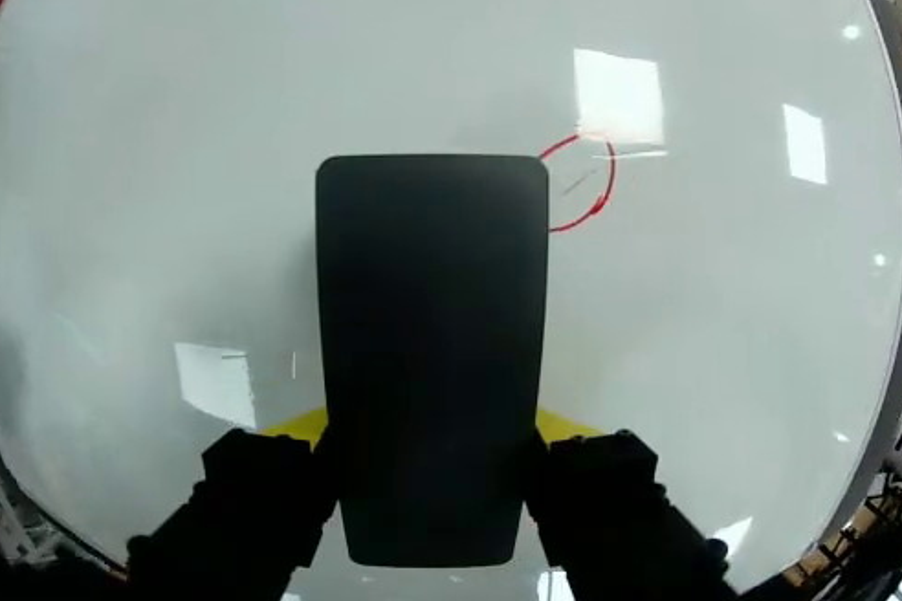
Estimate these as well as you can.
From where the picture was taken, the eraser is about 0.083 metres away.
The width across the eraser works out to 0.049 metres.
